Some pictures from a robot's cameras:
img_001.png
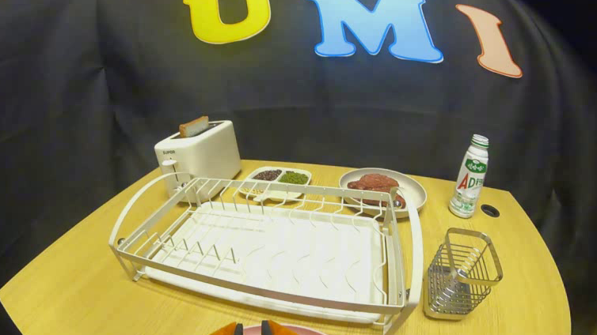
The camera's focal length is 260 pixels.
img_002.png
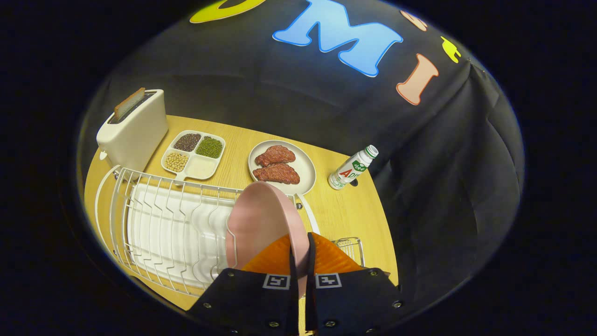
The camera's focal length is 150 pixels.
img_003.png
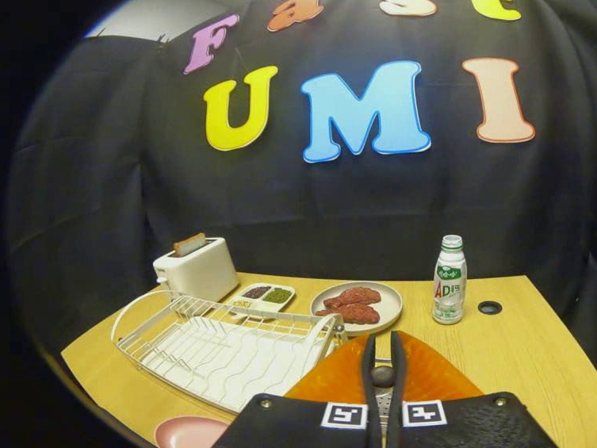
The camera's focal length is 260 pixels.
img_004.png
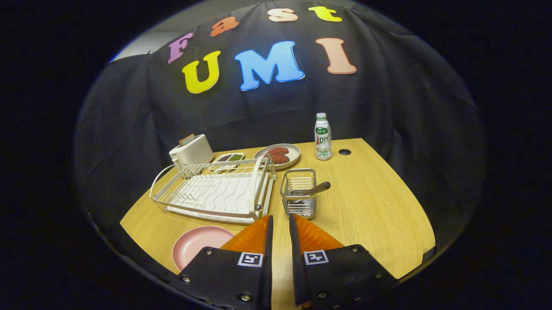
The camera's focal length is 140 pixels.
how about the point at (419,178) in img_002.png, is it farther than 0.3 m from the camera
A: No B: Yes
B
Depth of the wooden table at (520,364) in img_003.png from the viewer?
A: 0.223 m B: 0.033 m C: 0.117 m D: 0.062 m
A
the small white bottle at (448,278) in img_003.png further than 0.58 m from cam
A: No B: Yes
A
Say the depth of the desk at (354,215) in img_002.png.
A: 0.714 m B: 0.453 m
B
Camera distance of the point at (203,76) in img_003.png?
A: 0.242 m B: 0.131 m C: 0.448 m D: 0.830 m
D
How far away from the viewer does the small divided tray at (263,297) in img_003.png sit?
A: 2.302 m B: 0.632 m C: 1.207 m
B
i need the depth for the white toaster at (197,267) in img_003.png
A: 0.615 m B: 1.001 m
A
